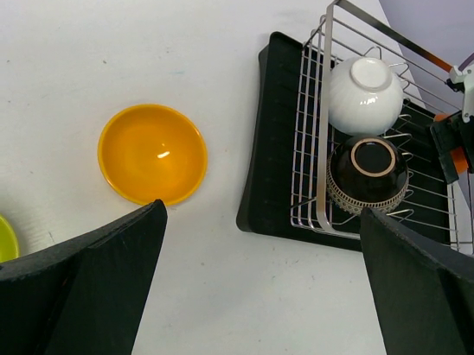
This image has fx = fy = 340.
Prompt: L/R offset to the dish rack @ x=325, y=49 from the tips?
A. 6 centimetres right B. 6 centimetres left
Response: A

Prompt: 20 centimetres forward along the gripper axis — would that still leave it short of the dish rack @ x=325, y=49?
A. Yes B. No
Response: A

Prompt: How much space is there between your fingertips and the yellow-orange bowl @ x=152, y=153?
A. 28 centimetres B. 18 centimetres
Response: A

Prompt: What's the fingertip-to-target distance if the target is the white bowl @ x=366, y=90?
A. 102 centimetres B. 179 centimetres C. 33 centimetres D. 58 centimetres
Response: C

